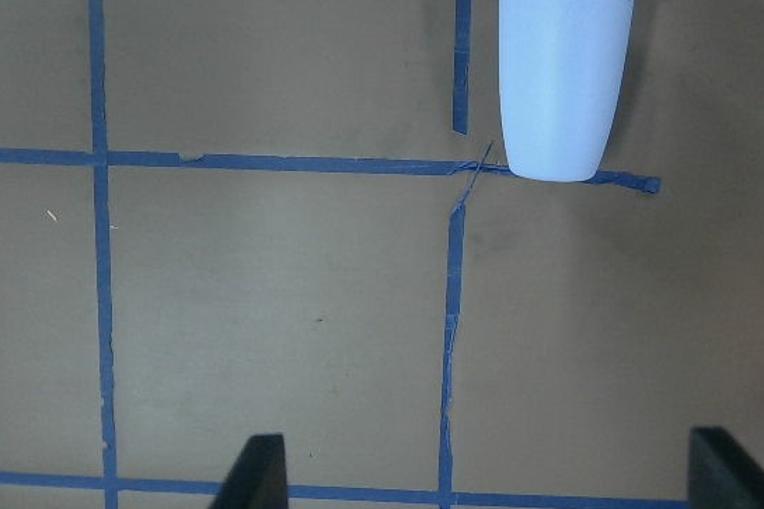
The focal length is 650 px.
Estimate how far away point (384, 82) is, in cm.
43.1
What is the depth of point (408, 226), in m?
0.44
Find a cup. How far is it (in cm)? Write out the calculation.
Position in the image: (564, 39)
Endpoints: (499, 84), (618, 88)
Size in the image = √((618 − 499)² + (88 − 84)²) = 119 px
Actual size ≈ 6.9 cm
Depth = focal length × actual size ÷ size in the image = 650 × 6.9 ÷ 119 = 37.7 cm
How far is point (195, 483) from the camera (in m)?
0.47
